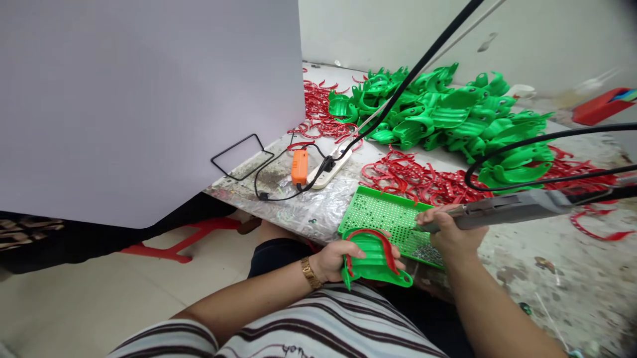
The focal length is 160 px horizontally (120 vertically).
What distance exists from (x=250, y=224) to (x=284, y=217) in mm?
791

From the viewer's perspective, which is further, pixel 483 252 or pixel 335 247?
pixel 483 252

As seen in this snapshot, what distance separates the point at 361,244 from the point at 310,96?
0.71 metres

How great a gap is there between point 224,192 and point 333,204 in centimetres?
28.1

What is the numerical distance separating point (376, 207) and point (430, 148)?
1.099 feet

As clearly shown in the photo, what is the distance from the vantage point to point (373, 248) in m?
0.26

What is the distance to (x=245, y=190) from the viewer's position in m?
0.40

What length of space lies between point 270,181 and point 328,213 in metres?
0.19

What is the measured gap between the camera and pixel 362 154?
490 mm

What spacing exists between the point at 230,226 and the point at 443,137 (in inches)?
48.77

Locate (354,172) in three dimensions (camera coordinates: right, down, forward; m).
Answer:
(0.106, -0.030, 0.440)

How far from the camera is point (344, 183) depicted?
0.42 metres

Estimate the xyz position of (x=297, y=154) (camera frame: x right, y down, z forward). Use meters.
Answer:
(-0.053, -0.094, 0.421)

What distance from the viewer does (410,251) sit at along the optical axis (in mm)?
304

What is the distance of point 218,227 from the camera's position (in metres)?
1.00

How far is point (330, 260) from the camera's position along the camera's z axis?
224 millimetres

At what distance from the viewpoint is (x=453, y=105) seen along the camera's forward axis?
441 mm

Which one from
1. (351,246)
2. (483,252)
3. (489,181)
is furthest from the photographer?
(489,181)

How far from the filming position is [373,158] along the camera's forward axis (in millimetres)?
481

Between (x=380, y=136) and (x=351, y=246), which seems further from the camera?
(x=380, y=136)

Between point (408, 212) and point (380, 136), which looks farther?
point (380, 136)

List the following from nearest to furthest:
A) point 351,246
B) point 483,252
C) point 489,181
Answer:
point 351,246, point 483,252, point 489,181

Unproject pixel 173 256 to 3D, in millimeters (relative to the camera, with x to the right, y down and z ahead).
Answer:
(-768, 538, 829)
